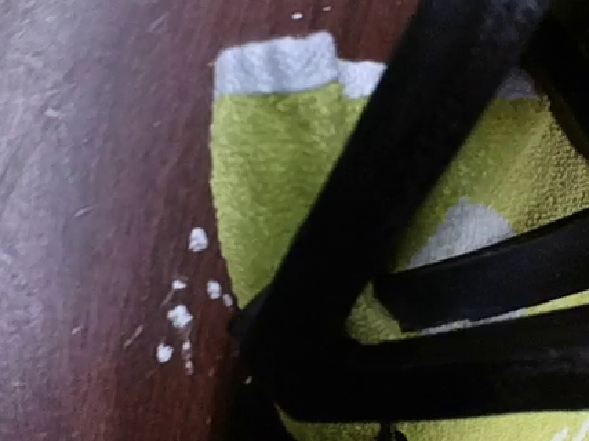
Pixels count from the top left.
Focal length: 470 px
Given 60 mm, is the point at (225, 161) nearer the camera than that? no
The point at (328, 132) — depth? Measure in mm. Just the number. 87
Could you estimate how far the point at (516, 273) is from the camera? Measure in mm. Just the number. 72
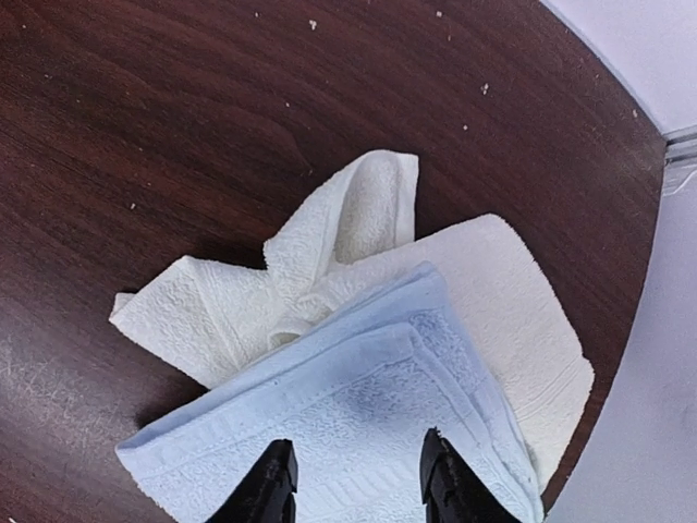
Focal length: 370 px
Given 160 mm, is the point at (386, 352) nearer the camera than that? yes
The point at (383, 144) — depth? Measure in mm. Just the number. 187
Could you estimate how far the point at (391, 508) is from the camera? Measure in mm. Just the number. 141
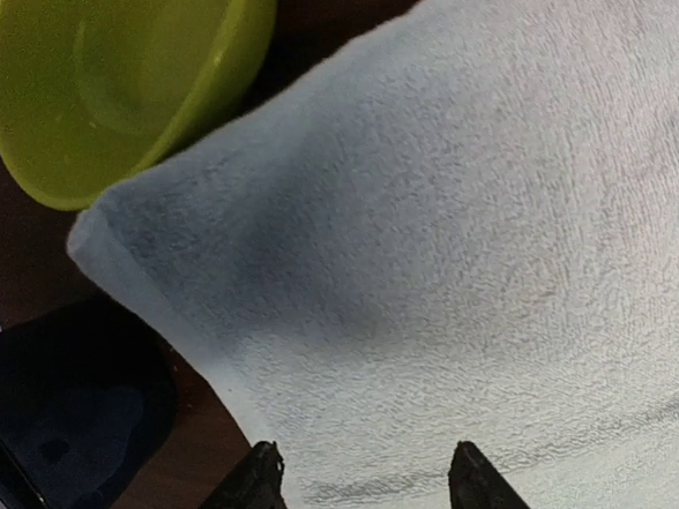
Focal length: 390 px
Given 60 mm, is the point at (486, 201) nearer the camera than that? no
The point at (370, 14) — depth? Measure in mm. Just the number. 106
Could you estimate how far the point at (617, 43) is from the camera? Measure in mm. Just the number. 87
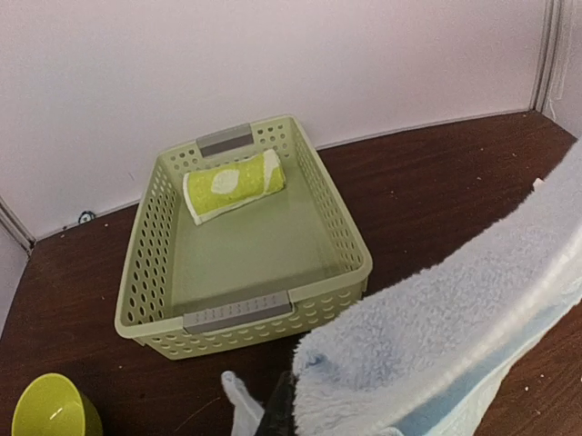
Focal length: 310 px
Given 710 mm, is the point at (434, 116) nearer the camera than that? yes
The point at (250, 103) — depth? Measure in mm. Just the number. 440
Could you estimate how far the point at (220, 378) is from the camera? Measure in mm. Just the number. 250
